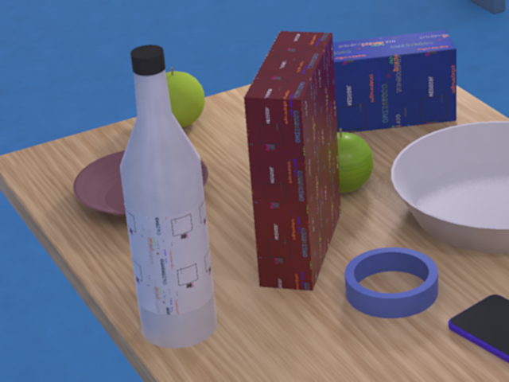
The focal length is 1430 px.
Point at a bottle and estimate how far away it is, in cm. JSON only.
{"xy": [166, 215], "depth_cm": 132.7}
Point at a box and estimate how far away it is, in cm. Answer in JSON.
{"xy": [394, 81], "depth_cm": 173.8}
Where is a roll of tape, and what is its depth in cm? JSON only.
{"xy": [392, 301], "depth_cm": 141.0}
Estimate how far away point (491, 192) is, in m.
1.610
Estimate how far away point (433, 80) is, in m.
1.743
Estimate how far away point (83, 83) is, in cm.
375.9
